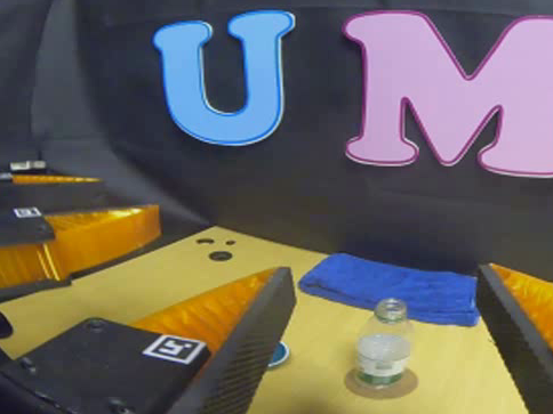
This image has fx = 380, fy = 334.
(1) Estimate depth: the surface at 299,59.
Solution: The camera is 656 mm from the surface at 299,59.
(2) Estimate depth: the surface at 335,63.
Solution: The camera is 625 mm from the surface at 335,63.
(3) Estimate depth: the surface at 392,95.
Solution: The camera is 597 mm from the surface at 392,95.
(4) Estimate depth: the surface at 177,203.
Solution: The camera is 924 mm from the surface at 177,203.
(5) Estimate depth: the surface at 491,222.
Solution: The camera is 611 mm from the surface at 491,222.
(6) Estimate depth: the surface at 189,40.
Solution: The camera is 758 mm from the surface at 189,40.
